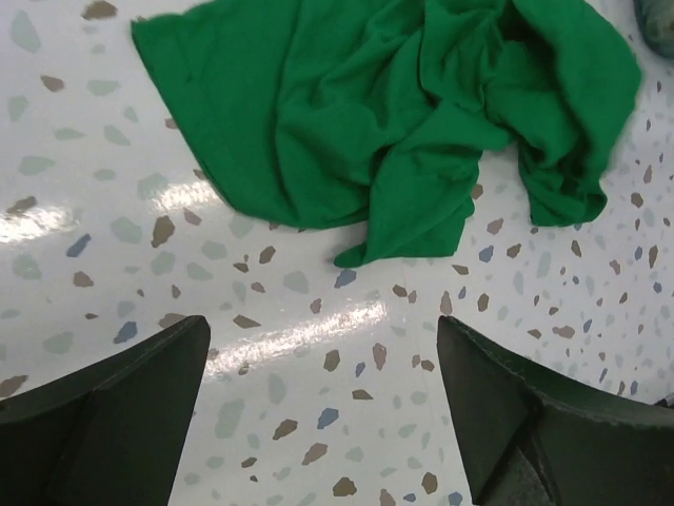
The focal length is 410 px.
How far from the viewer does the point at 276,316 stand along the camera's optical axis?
28.4cm

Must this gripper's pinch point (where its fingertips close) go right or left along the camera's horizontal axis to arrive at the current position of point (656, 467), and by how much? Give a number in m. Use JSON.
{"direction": "right", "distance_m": 0.046}

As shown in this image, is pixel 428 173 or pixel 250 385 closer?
pixel 250 385

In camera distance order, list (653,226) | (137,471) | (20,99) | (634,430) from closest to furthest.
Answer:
(634,430)
(137,471)
(20,99)
(653,226)

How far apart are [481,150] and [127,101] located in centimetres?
24.9

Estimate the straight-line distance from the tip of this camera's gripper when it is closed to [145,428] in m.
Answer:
0.067

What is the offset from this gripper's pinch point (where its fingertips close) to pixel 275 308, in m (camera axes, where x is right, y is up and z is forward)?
(-0.039, -0.011, 0.135)

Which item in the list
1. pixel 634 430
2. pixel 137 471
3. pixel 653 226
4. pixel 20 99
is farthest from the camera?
pixel 653 226

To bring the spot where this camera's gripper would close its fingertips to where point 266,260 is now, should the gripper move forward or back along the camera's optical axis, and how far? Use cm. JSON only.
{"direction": "forward", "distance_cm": 13.3}

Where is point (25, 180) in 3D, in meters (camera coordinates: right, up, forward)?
(-0.178, 0.042, 0.227)

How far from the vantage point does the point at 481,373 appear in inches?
3.92

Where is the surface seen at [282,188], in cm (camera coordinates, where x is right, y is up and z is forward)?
(-4.1, 4.6, 27.7)

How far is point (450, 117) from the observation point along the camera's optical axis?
279 mm

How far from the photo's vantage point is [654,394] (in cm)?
45.4

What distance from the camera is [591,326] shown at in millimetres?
412

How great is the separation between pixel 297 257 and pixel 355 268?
46mm

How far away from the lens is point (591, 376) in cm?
41.2

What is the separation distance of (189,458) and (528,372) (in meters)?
0.244

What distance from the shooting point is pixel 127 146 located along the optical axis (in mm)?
247

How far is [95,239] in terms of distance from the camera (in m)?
0.241

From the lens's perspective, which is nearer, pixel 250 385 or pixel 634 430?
pixel 634 430

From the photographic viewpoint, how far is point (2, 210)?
0.223 meters

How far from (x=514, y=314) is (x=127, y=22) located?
1.206 ft

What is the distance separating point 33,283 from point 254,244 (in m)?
0.127

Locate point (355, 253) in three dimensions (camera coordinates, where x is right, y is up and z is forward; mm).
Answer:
(8, 2, 293)

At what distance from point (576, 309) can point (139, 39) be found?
42.9 centimetres

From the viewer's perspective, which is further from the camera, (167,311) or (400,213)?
(400,213)
